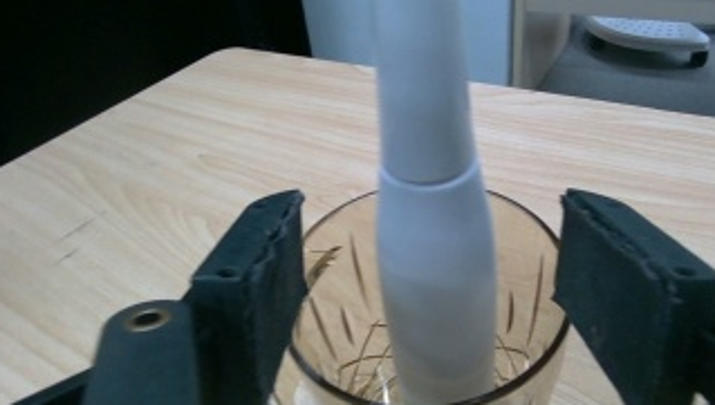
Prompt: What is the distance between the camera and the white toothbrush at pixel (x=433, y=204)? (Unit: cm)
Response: 8.5 centimeters

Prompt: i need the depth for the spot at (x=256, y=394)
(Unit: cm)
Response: 7.7 centimeters

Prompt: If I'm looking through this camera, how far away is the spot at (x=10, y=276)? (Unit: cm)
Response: 31.3 centimeters

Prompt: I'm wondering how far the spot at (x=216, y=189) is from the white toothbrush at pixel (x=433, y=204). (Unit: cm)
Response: 28.9 centimeters

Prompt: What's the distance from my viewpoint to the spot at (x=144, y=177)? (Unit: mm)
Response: 377 millimeters

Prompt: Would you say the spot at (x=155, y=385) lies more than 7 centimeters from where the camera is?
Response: No

